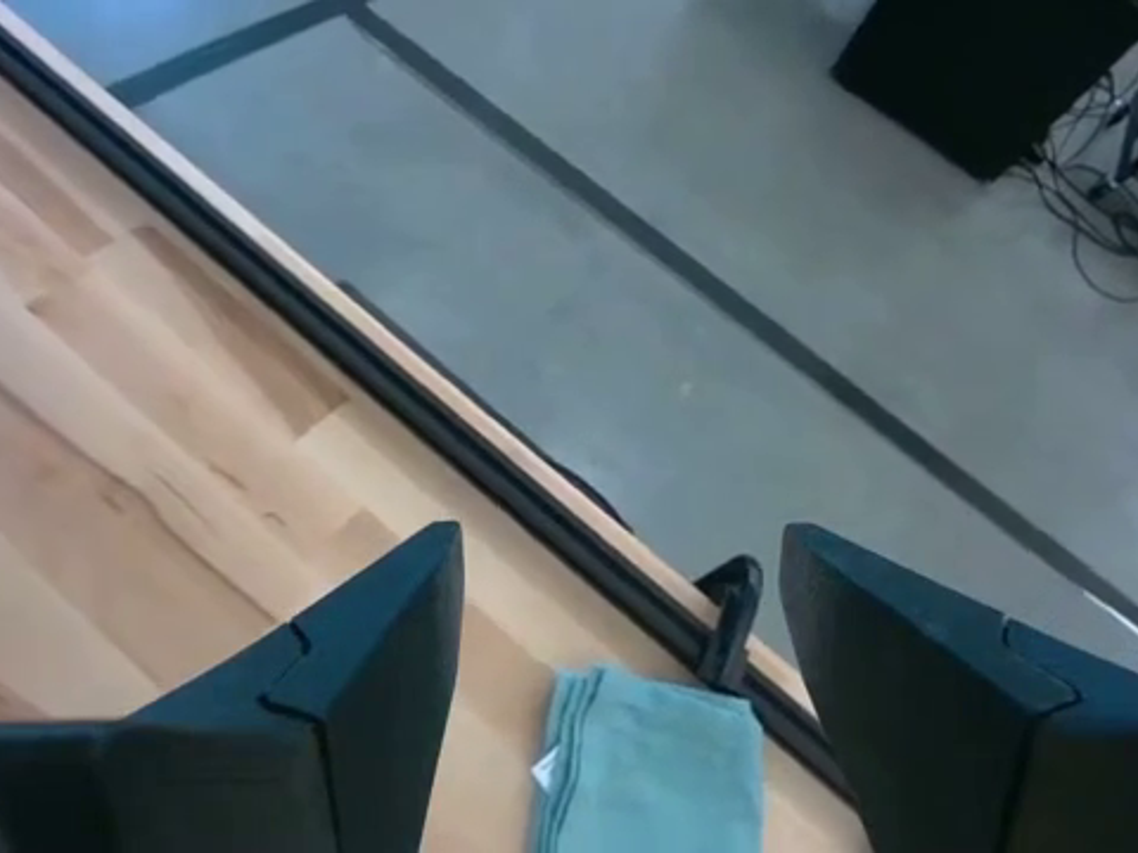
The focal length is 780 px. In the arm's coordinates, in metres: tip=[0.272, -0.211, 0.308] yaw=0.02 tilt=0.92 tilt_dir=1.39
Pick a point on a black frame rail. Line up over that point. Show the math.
Black frame rail: pixel (292, 299)
Spot straight below the gripper: (425, 781)
Error right in the picture ≈ -0.108 m
Error up in the picture ≈ 0.259 m
Picture right, in the arm's axes = (cos(yaw), sin(yaw)) = (cos(0.02), sin(0.02)) = (1.000, 0.020)
Picture up, in the arm's axes = (-sin(yaw), cos(yaw)) = (-0.020, 1.000)
Move = error right * picture right + error up * picture up = -0.108 * (1.000, 0.020) + 0.259 * (-0.020, 1.000) = (-0.113, 0.257) m
Goal = tip + move = (0.272, -0.211) + (-0.113, 0.257) = (0.159, 0.046) m
Length of the move = sqrt((-0.113)^2 + 0.257^2) = 0.281 m
Lined up before the move (within 0.02 m)? 0.281 >= 0.02, so no
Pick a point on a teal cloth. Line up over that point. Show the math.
Teal cloth: pixel (655, 792)
Spot straight below the gripper: (425, 781)
Error right in the picture ≈ 0.118 m
Error up in the picture ≈ -0.001 m
Picture right, in the arm's axes = (cos(yaw), sin(yaw)) = (cos(0.02), sin(0.02)) = (1.000, 0.020)
Picture up, in the arm's axes = (-sin(yaw), cos(yaw)) = (-0.020, 1.000)
Move = error right * picture right + error up * picture up = 0.118 * (1.000, 0.020) + (-0.001) * (-0.020, 1.000) = (0.118, 0.001) m
Goal = tip + move = (0.272, -0.211) + (0.118, 0.001) = (0.390, -0.210) m
Length of the move = sqrt(0.118^2 + 0.001^2) = 0.118 m
Lined up before the move (within 0.02 m)? 0.118 >= 0.02, so no
